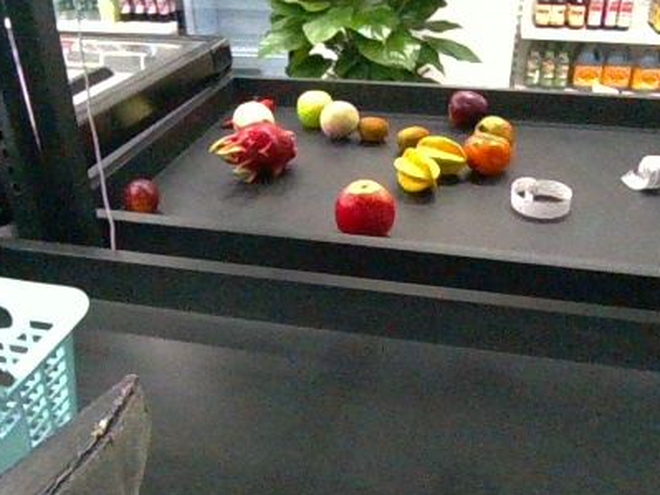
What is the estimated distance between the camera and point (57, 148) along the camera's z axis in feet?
2.857

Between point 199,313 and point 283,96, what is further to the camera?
point 283,96

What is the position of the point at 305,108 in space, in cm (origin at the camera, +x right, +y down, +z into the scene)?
(-5.3, -29.9, 142.0)

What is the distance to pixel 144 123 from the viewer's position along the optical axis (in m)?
1.278

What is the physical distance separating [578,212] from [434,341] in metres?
0.439

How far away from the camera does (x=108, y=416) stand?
0.088 meters

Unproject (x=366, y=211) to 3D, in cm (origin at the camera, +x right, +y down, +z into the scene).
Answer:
(5.6, -5.6, 100.9)

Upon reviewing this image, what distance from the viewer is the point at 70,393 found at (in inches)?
23.01

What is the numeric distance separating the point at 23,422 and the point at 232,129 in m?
0.971

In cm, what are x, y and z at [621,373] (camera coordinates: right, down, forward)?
(32.7, 14.1, 72.7)

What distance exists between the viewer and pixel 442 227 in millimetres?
1042

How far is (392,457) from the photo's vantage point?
0.641 m

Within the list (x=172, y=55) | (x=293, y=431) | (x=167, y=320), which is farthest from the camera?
(x=172, y=55)

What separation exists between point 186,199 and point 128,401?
108.6cm

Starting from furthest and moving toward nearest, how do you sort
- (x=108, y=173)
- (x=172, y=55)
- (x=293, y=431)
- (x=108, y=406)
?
(x=172, y=55) → (x=108, y=173) → (x=293, y=431) → (x=108, y=406)

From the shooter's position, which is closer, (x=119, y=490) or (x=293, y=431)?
(x=119, y=490)

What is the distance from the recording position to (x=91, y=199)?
937 mm

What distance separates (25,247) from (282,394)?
1.377 ft

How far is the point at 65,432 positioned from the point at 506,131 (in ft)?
4.068

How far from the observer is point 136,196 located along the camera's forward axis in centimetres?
106.9

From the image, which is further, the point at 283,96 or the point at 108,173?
the point at 283,96

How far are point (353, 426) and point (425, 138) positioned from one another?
697mm

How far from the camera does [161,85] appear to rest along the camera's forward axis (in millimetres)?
1321
